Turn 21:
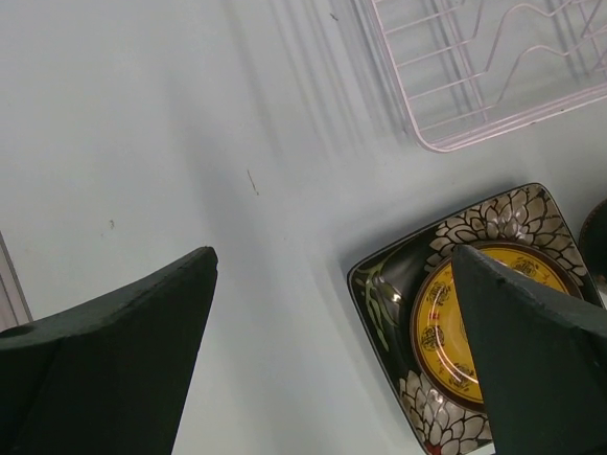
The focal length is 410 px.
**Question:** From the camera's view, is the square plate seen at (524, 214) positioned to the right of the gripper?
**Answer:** Yep

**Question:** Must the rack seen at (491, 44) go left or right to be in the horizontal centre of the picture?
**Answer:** Left

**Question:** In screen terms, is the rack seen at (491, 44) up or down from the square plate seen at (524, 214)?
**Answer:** Up

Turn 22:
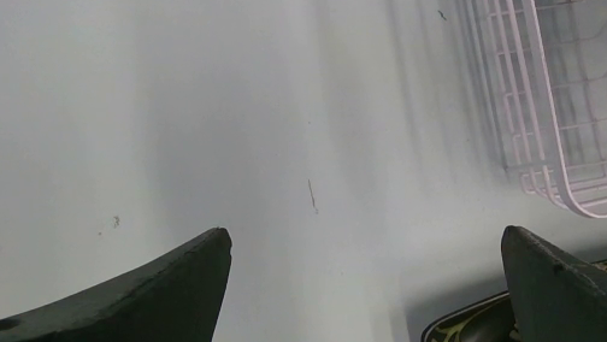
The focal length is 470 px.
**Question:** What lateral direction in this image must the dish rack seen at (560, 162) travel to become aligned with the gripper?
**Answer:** Left

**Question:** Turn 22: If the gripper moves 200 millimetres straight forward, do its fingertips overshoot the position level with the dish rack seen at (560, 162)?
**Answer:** Yep

